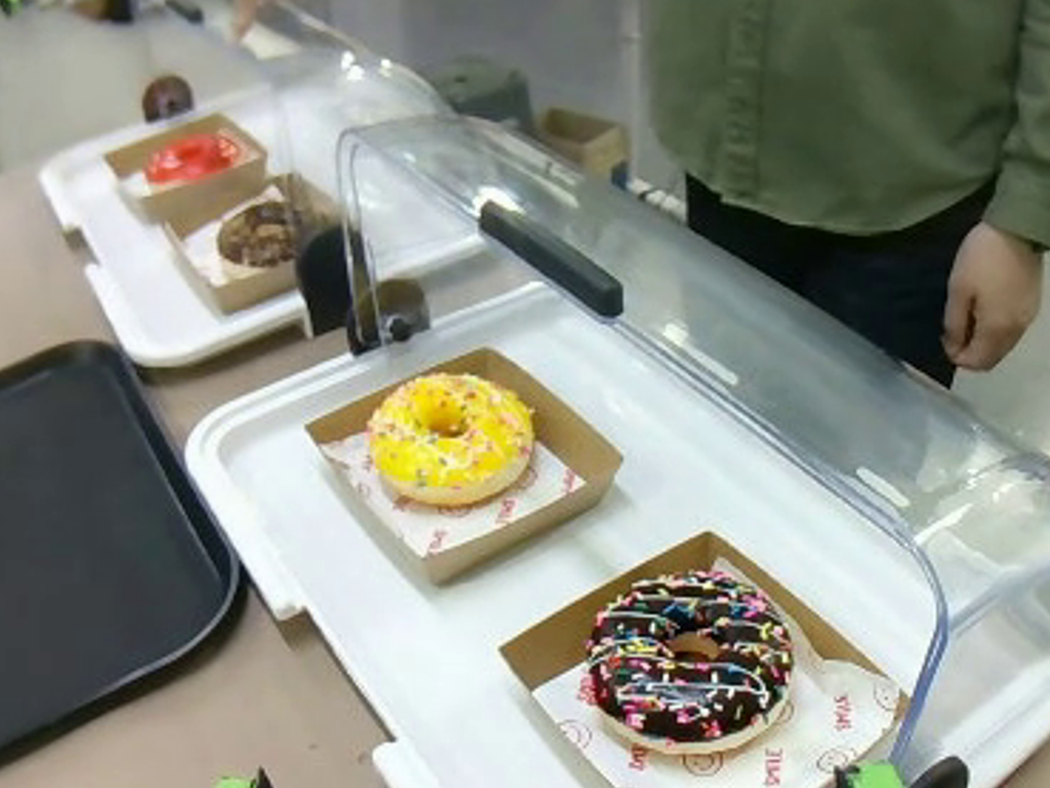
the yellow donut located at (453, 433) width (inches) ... 3.6
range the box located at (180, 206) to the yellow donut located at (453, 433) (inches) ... 17.7
